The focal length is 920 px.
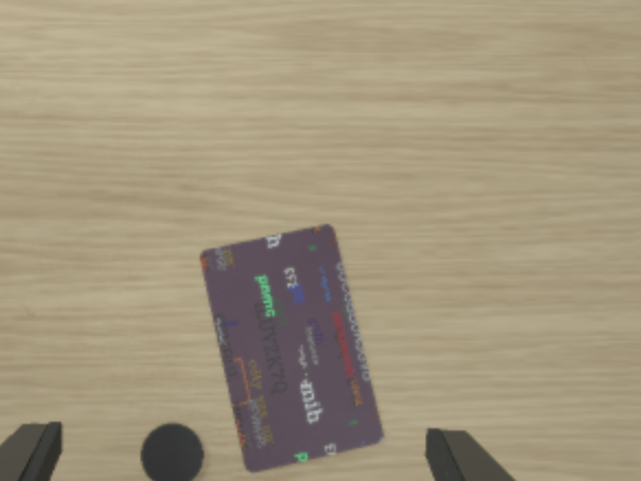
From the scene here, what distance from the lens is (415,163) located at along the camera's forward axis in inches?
14.72

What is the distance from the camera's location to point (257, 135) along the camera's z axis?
1.202 feet

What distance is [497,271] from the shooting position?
14.63 inches

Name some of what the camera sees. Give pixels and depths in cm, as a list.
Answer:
- coin [172, 455]: 34.1 cm
- card [290, 348]: 35.4 cm

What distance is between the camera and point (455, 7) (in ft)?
1.269

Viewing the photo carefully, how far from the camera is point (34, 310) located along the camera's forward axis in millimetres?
343

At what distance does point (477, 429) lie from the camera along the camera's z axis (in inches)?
14.20

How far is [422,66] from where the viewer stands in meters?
0.381

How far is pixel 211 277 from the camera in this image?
0.354m
